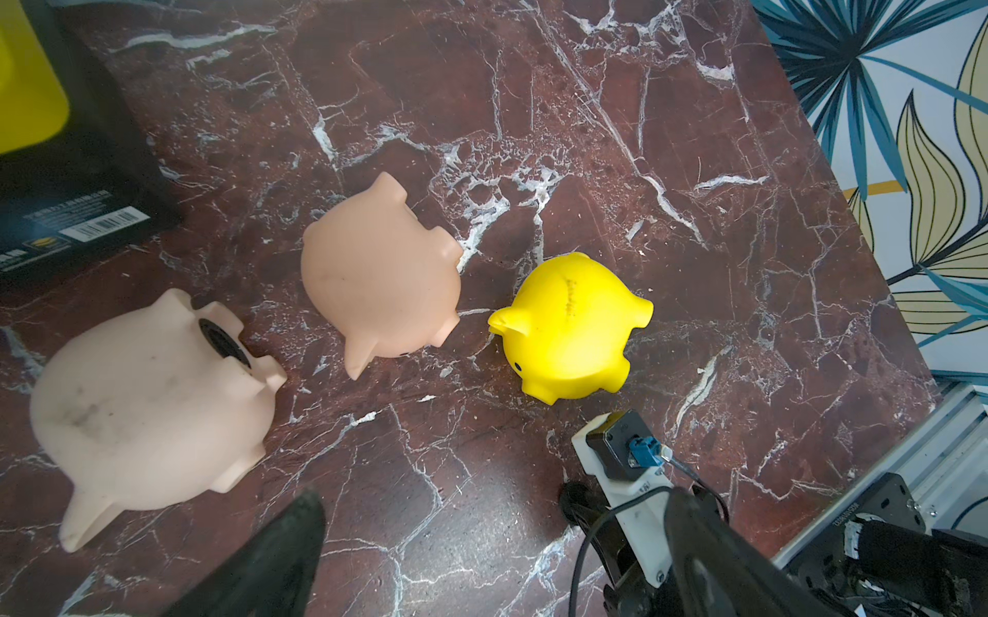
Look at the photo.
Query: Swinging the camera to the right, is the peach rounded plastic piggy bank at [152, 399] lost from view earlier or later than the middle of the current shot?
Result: Earlier
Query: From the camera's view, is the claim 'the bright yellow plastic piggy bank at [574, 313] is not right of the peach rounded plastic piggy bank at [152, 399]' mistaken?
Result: Yes
